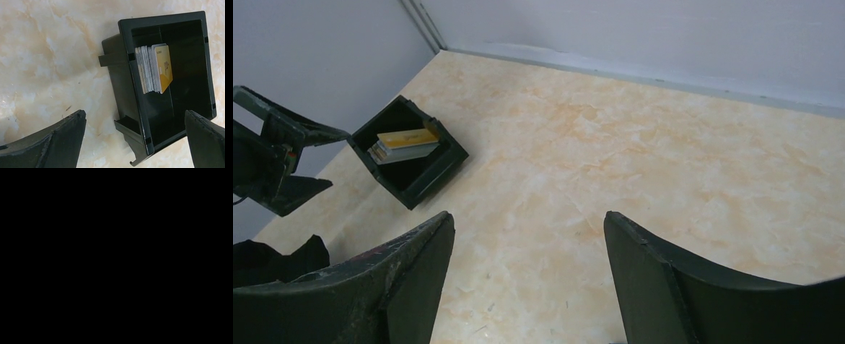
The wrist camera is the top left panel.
How long is a straight line from the fingertips to the black tray located at <163, 19> in millimetres? Format: JSON

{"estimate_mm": 104}

